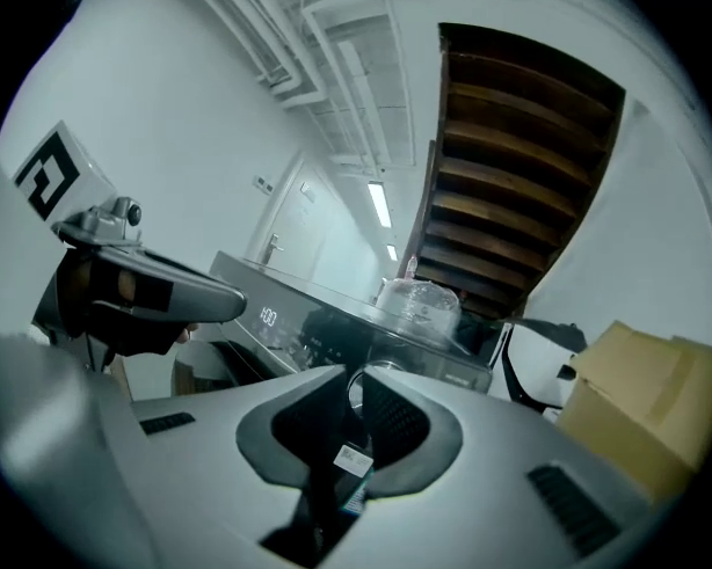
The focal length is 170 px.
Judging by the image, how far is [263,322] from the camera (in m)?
0.228

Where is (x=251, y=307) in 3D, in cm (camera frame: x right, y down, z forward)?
(-16.3, 3.6, 24.6)

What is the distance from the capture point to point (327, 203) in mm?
2186

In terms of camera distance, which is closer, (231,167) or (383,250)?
(231,167)

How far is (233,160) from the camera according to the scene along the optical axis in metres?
0.974

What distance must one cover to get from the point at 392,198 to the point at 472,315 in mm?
2007

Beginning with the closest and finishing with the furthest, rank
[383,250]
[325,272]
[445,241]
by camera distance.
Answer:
[445,241] < [325,272] < [383,250]

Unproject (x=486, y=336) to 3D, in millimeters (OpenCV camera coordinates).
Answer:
(953, 382, 1082)

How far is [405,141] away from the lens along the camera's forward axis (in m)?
1.490

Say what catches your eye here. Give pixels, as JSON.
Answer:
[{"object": "dial", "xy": [358, 391]}]

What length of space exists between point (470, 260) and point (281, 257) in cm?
192.9

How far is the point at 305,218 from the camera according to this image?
1.929m

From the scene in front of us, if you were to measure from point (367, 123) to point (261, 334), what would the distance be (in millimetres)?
1865

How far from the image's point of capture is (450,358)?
153mm

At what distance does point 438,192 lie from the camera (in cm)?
123.9

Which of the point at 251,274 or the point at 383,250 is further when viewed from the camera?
the point at 383,250

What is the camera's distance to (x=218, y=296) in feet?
0.319

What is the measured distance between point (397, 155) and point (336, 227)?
132.4 cm
